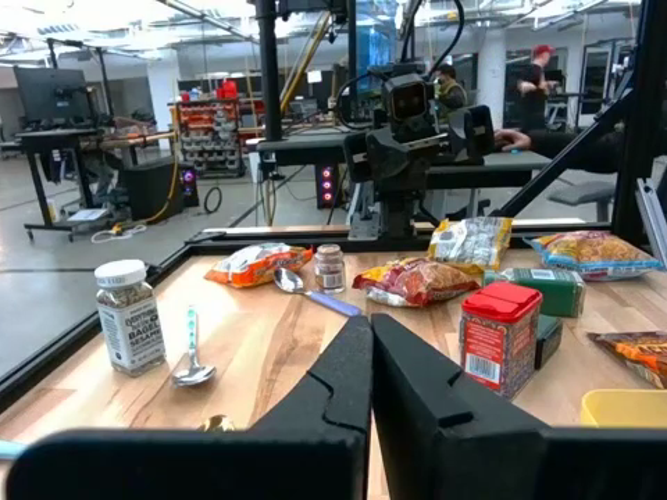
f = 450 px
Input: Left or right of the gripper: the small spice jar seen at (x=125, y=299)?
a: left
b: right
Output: a
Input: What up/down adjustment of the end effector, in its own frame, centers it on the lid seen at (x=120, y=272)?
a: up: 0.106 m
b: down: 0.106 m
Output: b
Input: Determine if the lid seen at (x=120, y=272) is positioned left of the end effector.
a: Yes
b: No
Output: a
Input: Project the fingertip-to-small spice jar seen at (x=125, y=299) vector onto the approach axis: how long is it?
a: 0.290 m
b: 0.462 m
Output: a
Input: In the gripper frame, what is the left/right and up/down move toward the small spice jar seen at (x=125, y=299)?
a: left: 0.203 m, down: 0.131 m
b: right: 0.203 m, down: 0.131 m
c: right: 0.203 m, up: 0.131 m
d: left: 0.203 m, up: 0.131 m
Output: a
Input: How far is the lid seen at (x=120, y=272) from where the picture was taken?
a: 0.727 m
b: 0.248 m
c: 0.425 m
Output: c
